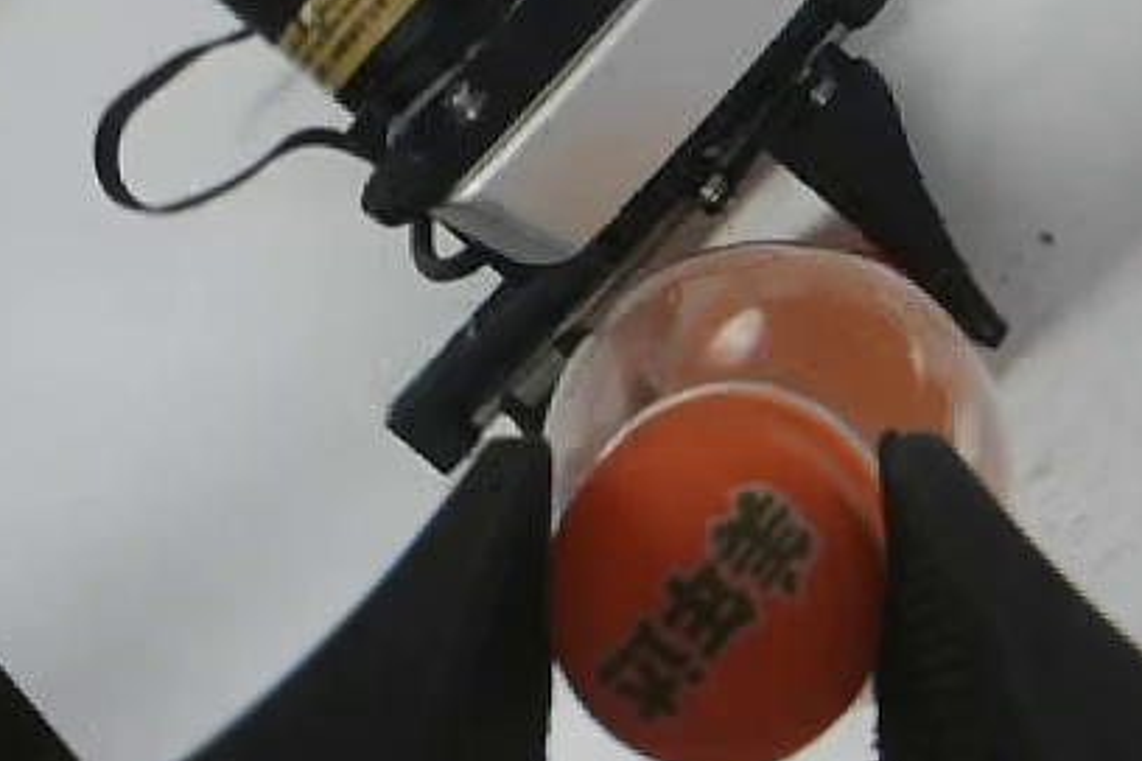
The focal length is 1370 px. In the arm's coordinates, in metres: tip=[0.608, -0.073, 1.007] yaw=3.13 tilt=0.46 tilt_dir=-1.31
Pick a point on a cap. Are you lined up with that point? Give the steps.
Cap: at (720, 580)
Going straight down, the gripper lands at: (720, 548)
Offset right in the image ≈ 0.001 m
Offset up in the image ≈ -0.001 m
Image right, in the arm's axes = (cos(yaw), sin(yaw)) = (cos(3.13), sin(3.13)) = (-1.000, 0.012)
Image up, in the arm's axes = (-sin(yaw), cos(yaw)) = (-0.012, -1.000)
Move = offset right * image right + offset up * image up = 0.001 * (-1.000, 0.012) + (-0.001) * (-0.012, -1.000) = (-0.001, 0.001) m
Goal = tip + move = (0.608, -0.073) + (-0.001, 0.001) = (0.607, -0.072) m
Length of the move = sqrt((-0.001)^2 + 0.001^2) = 0.001 m
Lined up (within 0.02 m)? 0.001 < 0.02, so yes
